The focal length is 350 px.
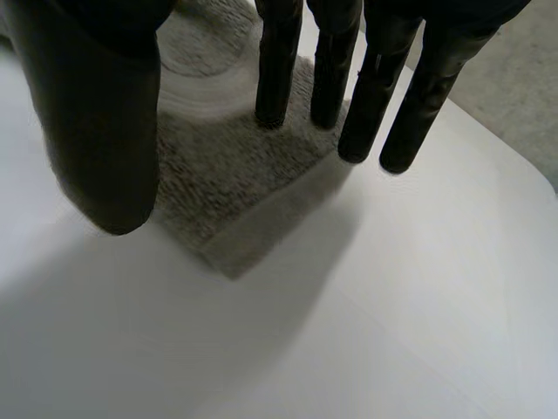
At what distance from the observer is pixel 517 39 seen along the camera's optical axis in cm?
50.6

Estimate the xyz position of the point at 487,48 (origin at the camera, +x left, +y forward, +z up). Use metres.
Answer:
(-0.328, 0.527, 0.245)

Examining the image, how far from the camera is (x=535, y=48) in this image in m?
0.501

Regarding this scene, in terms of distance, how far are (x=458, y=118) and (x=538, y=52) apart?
0.143m

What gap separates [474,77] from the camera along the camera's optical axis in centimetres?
55.1

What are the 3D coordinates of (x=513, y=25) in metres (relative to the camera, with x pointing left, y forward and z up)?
(-0.350, 0.501, 0.266)

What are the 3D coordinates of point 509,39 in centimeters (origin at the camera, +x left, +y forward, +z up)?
(-35.0, 51.0, 25.0)

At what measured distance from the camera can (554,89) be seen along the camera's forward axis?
0.513 meters

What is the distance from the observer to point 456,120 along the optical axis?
0.507 metres

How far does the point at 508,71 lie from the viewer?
1.731ft

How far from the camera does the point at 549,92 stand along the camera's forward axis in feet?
1.695

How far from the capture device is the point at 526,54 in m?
0.509

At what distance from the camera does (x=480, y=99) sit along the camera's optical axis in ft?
1.840
